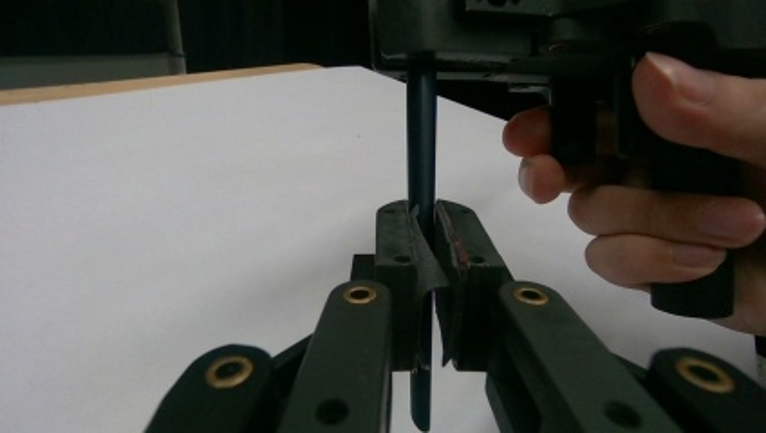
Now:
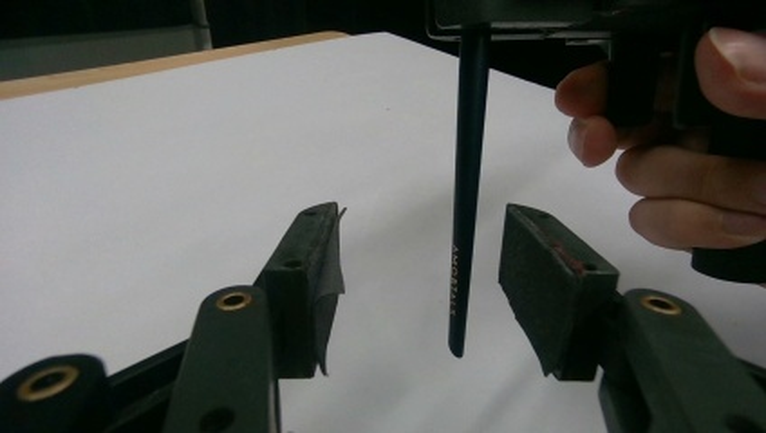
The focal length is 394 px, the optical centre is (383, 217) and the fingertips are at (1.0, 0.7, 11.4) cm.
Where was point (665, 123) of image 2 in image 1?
[608, 163]
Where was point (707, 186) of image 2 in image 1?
[654, 220]
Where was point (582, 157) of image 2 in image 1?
[533, 194]
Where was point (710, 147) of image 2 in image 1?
[653, 181]
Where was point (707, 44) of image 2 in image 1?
[644, 65]
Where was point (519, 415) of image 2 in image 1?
out of view
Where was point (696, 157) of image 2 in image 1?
[640, 193]
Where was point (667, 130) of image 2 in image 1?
[611, 172]
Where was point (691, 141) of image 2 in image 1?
[633, 180]
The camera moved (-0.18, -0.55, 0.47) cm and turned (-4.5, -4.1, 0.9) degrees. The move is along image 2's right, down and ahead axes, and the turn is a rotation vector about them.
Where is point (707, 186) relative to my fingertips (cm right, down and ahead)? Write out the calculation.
In image 1: (654, 220)
Lens distortion: small
With the camera's turn undone = (654, 220) rotated by (4.5, 4.1, -0.9) degrees = (698, 184)
Parallax in x = 698 − 707 = -9 px, too small to triangulate
Estimated depth ≈ 12.6 cm
Right of the camera = (x − centre x) × depth / focal length = (707 − 383) × 12.6 / 394 = 10.4 cm
Down from the camera = (y − centre y) × depth / focal length = (186 − 217) × 12.6 / 394 = -1.0 cm
From the fingertips = (right, down, depth) − fingertips = (10.4, -1.0, 12.6) − (1.0, 0.7, 11.4) = (9.4, -1.7, 1.2) cm
Between the fingers? no
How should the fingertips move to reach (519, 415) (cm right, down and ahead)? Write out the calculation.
In image 1: out of view, so can't triangulate
Estimated depth ≈ 15.0 cm
Right of the camera ≈ 5.2 cm
Down from the camera ≈ 7.7 cm
From the fingertips = (right, down, depth) − fingertips = (5.2, 7.7, 15.0) − (1.0, 0.7, 11.4) = (4.2, 7.0, 3.6) cm
Between the fingers? no
